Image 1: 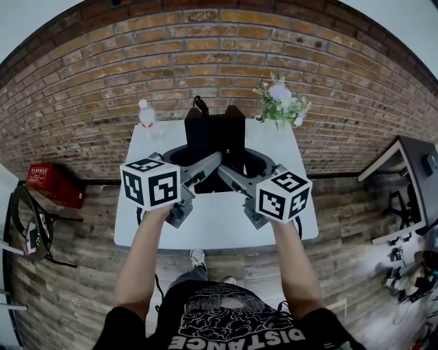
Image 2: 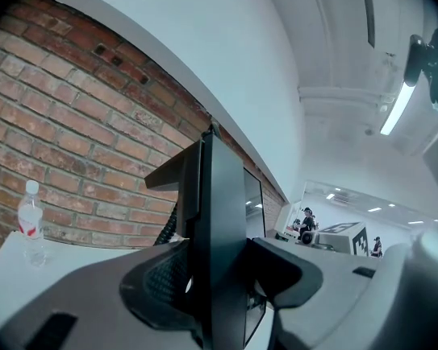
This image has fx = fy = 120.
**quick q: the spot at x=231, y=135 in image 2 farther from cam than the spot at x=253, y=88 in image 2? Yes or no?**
Yes.

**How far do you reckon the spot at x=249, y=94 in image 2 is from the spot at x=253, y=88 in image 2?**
About 64mm.

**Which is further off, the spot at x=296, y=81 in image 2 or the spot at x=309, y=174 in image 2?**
The spot at x=309, y=174 in image 2.

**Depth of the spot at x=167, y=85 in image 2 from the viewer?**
About 399mm.

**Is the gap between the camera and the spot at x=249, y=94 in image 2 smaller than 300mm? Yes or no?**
No.

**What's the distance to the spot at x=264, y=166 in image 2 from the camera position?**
About 920mm.

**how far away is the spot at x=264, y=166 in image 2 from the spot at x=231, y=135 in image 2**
About 384mm.

